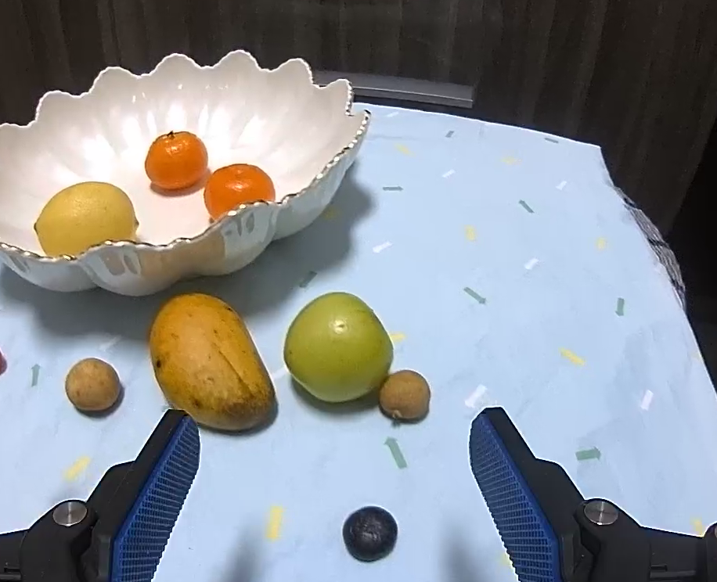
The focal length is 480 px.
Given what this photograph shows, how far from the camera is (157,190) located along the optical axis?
332 millimetres

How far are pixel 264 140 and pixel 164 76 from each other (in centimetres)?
12.1

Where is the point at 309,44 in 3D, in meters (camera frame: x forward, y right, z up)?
(0.651, -0.070, 0.369)

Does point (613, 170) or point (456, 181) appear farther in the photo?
point (613, 170)

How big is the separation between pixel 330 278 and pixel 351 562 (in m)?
0.163

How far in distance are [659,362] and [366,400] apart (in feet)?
0.549

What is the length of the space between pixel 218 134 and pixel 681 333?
0.382 meters

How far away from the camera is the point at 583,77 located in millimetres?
621

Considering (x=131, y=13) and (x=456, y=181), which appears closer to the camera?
(x=456, y=181)

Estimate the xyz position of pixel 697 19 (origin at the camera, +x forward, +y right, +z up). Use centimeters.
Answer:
(50.4, 51.9, 40.6)

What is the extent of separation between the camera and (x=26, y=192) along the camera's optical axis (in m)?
0.290

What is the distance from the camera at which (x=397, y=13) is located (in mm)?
603

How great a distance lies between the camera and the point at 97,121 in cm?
35.7

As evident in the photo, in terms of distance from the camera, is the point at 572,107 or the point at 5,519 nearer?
the point at 5,519

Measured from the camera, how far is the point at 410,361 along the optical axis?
0.784 ft

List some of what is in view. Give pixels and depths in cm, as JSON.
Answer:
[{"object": "small table", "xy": [601, 313], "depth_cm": 26.2}, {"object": "green apple", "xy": [336, 346], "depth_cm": 19.7}, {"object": "dark blueberry", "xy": [370, 533], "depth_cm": 16.4}, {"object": "mango", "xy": [211, 361], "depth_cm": 19.8}, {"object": "white scalloped bowl", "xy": [296, 219], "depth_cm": 25.9}]

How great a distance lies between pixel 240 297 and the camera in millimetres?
266

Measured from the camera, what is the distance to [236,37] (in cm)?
65.2
